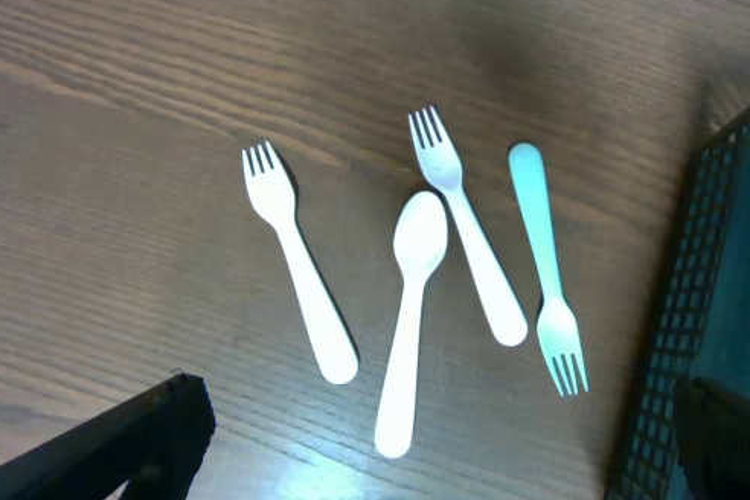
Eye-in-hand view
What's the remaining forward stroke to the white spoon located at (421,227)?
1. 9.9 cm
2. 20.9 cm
2
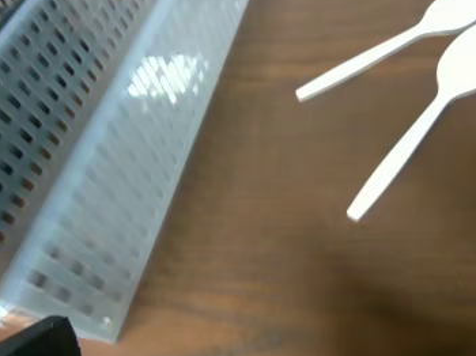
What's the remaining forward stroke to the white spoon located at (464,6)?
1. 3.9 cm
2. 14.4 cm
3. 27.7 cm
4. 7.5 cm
3
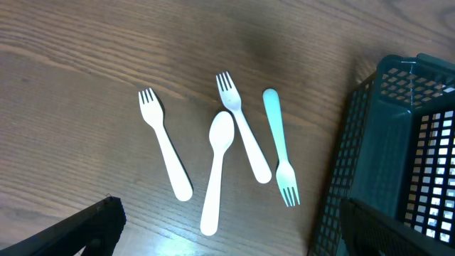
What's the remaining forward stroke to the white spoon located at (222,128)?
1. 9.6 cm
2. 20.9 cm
2
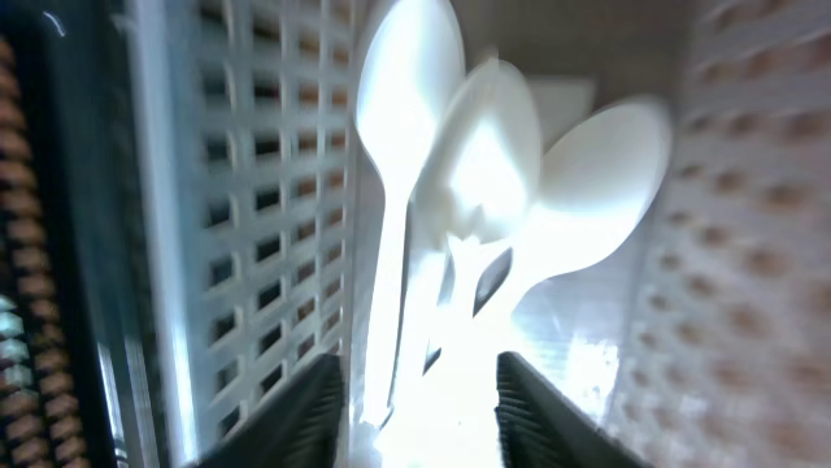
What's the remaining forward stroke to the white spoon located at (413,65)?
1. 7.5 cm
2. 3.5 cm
1
